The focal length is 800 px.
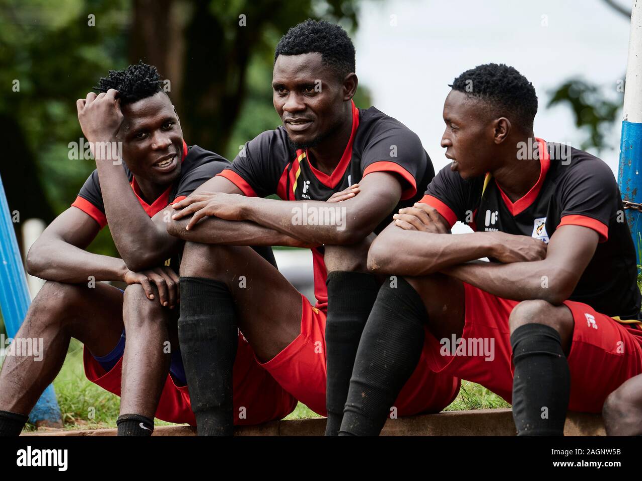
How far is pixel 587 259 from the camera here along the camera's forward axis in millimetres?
2833

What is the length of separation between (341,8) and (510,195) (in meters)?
6.14

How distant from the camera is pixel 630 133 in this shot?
3.95 m

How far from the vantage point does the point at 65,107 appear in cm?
1135

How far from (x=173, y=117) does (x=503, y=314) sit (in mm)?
1857

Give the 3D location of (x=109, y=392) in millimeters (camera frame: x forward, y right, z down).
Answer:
(5117, -1354, 973)

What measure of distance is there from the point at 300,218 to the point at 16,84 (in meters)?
5.61

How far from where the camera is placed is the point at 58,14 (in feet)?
43.9

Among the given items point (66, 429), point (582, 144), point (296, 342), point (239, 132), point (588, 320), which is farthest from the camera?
point (239, 132)

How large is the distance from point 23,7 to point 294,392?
11529 millimetres

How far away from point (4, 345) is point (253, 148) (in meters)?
2.69

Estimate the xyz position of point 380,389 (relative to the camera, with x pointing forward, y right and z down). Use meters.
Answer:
(2.83, 0.21, 0.53)

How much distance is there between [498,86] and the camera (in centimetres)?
322

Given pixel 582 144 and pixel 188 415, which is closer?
pixel 188 415

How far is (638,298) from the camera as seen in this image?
126 inches

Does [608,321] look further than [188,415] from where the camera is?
No

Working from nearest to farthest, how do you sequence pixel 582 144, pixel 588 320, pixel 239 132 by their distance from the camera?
pixel 588 320, pixel 582 144, pixel 239 132

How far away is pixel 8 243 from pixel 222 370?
2329 mm

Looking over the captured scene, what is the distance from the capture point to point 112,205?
11.4 feet

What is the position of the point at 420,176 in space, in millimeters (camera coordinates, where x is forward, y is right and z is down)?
(3546, 438, -284)

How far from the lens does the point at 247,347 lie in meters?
3.57

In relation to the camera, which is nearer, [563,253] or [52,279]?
[563,253]

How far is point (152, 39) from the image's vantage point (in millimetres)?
9612
